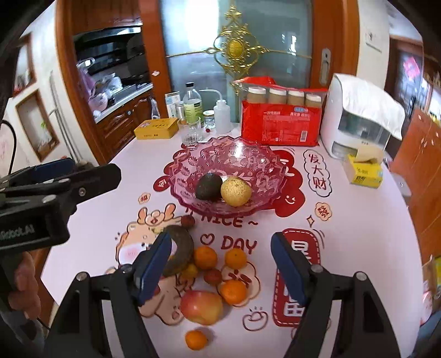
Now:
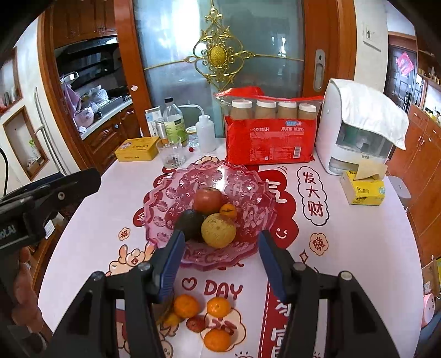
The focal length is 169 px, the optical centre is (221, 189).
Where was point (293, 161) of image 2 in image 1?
[300, 144]
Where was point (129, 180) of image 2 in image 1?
[148, 154]
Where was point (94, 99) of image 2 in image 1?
[108, 85]
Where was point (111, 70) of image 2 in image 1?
[124, 59]
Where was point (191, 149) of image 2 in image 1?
[207, 130]
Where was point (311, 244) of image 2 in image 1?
[316, 211]
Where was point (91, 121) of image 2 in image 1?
[104, 106]
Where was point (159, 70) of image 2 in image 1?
[180, 58]
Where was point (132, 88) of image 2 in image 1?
[153, 73]
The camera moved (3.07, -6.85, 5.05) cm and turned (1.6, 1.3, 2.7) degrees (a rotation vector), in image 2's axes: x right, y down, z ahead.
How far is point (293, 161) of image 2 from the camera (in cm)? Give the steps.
Same point in image 1: (300, 144)
Lens distortion: too large to triangulate
Estimated depth ~ 50.2 cm
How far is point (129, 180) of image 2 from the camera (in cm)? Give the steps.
Same point in image 1: (148, 154)
Lens distortion: too large to triangulate
Estimated depth ~ 51.8 cm
